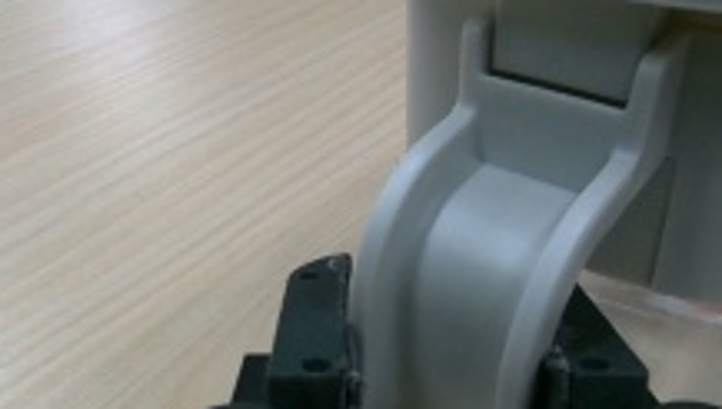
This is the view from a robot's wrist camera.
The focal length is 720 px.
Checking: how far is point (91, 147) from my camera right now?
27.6 cm.
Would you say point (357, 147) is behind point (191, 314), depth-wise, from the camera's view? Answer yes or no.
Yes.
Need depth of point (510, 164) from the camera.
7.3 cm.
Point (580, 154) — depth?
6.8 cm.
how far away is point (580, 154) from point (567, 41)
1.0 cm.
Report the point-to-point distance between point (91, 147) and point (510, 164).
23.5 cm.
